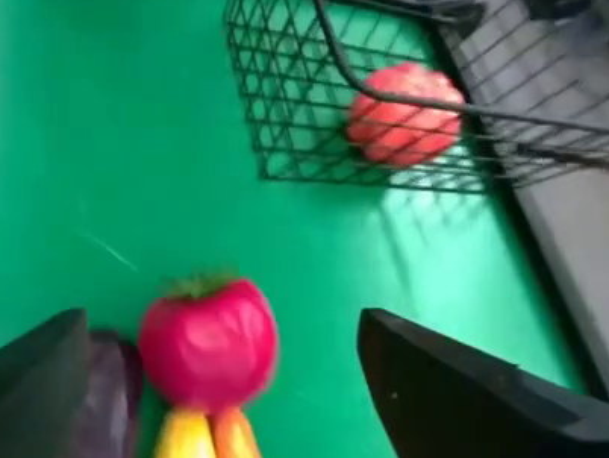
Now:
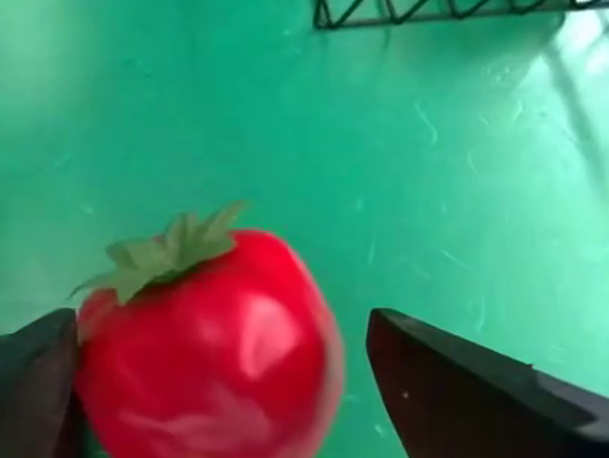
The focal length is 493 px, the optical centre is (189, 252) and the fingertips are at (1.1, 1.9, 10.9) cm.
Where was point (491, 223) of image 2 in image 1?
[346, 298]
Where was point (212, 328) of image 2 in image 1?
[235, 322]
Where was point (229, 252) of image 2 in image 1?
[232, 285]
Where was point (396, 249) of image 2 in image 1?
[293, 306]
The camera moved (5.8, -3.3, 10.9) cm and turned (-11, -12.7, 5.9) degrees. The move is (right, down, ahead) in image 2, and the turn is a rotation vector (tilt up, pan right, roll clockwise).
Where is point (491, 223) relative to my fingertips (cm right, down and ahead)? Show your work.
In image 1: (346, 298)
Lens distortion: small
Without the rotation = (346, 298) rotated by (11, 12.7, -5.9) degrees = (478, 178)
Shift in y = 178 - 223 = -45 px
Pixels from centre = 178 - 252 = -74 px
Depth = (focal length × move down - pixels from centre × move ahead) / shift = (493 × (-3.3) - (-74) × 10.9) / (-45) = (-1626.9 - (-806.6)) / (-45) = -820.3 / (-45) = 18.2 cm
Right of the camera = (x - centre x) × depth / focal length = (491 - 189) × 18.2 / 493 = 11.1 cm
Down from the camera = (y - centre y) × depth / focal length = (223 - 252) × 18.2 / 493 = -1.1 cm
From the fingertips = (right, down, depth) - fingertips = (11.1, -1.1, 18.2) - (1.1, 1.9, 10.9) = (10.0, -3.0, 7.3) cm
Would closing now pinch that exact spot? no
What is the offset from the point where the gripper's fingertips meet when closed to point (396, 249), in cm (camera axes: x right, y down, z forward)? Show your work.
In image 1: (293, 306)
Lens distortion: small
Without the rotation = (293, 306) rotated by (11, 12.7, -5.9) degrees = (415, 194)
Shift in y = 194 - 249 = -55 px
Pixels from centre = 194 - 252 = -58 px
Depth = (focal length × move down - pixels from centre × move ahead) / shift = (493 × (-3.3) - (-58) × 10.9) / (-55) = (-1626.9 - (-632.2)) / (-55) = -994.7 / (-55) = 18.1 cm
Right of the camera = (x - centre x) × depth / focal length = (396 - 189) × 18.1 / 493 = 7.6 cm
Down from the camera = (y - centre y) × depth / focal length = (249 - 252) × 18.1 / 493 = -0.1 cm
From the fingertips = (right, down, depth) - fingertips = (7.6, -0.1, 18.1) - (1.1, 1.9, 10.9) = (6.5, -2.0, 7.2) cm
Would closing now pinch that exact spot? no
